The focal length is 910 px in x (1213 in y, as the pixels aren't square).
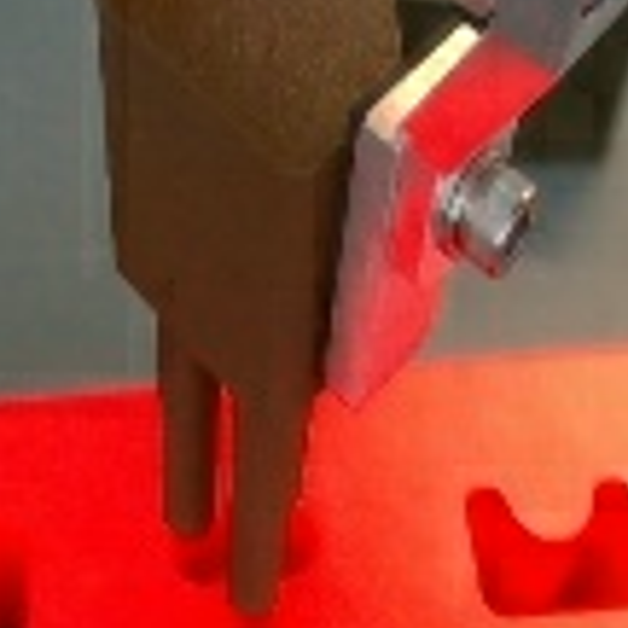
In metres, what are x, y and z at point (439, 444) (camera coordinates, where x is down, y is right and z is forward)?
(0.025, 0.031, 0.234)

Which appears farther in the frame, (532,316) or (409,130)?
(532,316)

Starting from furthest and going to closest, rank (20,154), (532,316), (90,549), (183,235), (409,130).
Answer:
1. (20,154)
2. (532,316)
3. (90,549)
4. (183,235)
5. (409,130)

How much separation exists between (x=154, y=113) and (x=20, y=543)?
12.2 centimetres

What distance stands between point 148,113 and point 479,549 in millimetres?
144

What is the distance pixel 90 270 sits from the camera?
32.6 cm

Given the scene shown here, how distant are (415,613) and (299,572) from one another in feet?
0.103

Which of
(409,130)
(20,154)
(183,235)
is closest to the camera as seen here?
(409,130)

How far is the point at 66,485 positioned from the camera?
0.221m

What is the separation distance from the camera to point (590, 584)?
0.239 meters

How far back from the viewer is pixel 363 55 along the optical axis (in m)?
0.121

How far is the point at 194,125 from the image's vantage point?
118 millimetres

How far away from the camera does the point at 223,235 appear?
12.3 centimetres

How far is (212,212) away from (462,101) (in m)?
0.034

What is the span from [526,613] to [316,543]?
60mm

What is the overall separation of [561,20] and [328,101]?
0.028m

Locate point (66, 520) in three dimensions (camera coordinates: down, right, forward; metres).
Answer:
(0.038, -0.060, 0.216)

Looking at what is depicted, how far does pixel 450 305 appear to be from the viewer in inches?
12.82

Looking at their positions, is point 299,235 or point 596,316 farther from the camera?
point 596,316

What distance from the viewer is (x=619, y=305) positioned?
329 millimetres

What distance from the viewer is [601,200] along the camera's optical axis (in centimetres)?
35.6

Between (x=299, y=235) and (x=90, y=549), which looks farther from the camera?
(x=90, y=549)

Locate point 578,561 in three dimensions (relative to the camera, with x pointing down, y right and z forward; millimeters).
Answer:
(47, 66, 233)
